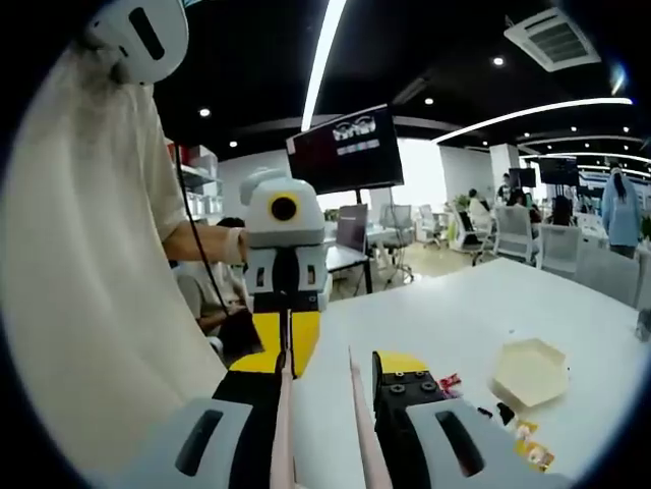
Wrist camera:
what is distance of the surface at x=204, y=173 to the camera
Options: 2.51 m | 3.78 m | 5.69 m | 1.66 m

2.51 m

what is distance of the surface at x=335, y=87 to the camera
Options: 0.84 m | 1.52 m | 2.74 m | 4.94 m

2.74 m

what is distance of the surface at x=398, y=168 to the camera
Options: 0.42 m | 0.78 m

0.78 m

what is distance of the surface at x=467, y=171 to the camera
Options: 2.35 m | 5.01 m | 1.10 m

5.01 m

what is distance of the surface at x=494, y=250 to the camera
Options: 3.86 m | 0.95 m | 1.91 m | 0.47 m

1.91 m

what is distance of the surface at x=306, y=381 to the camera
Options: 0.19 m | 0.42 m

0.42 m

